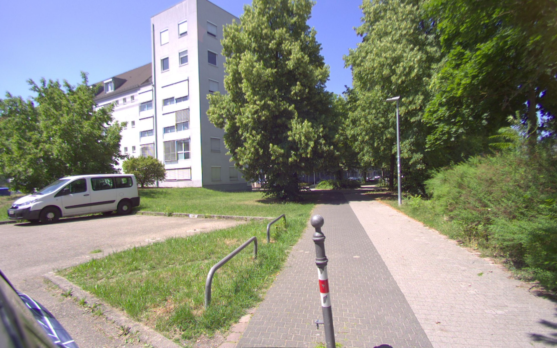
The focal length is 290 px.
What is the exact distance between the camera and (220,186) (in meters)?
31.7

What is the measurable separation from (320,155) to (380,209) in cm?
500

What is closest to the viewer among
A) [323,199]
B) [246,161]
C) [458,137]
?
[458,137]

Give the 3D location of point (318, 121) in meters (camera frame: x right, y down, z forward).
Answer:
(2.46, -2.77, 16.06)

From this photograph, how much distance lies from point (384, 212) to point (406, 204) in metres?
1.54

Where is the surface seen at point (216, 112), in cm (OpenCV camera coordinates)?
(-320, -329, 1611)

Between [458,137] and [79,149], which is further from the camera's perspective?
[79,149]

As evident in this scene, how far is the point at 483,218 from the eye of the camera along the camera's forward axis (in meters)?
5.40

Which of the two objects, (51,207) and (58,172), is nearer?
(51,207)

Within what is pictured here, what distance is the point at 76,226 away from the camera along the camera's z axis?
33.8ft

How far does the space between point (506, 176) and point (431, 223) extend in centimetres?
325

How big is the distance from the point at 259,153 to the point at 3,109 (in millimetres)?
17884

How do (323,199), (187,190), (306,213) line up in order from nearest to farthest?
1. (306,213)
2. (323,199)
3. (187,190)

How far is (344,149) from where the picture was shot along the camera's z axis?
15.7 m

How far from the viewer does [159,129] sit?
1310 inches

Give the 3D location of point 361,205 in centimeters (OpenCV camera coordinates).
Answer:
(404, 148, 1345)

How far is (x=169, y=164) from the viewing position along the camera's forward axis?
107 ft

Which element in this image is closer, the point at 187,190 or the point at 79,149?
the point at 79,149

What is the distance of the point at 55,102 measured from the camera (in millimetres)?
19379

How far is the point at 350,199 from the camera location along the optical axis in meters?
17.5

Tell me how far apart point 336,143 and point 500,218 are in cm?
1127

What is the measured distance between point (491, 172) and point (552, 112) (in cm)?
829

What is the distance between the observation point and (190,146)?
100 ft
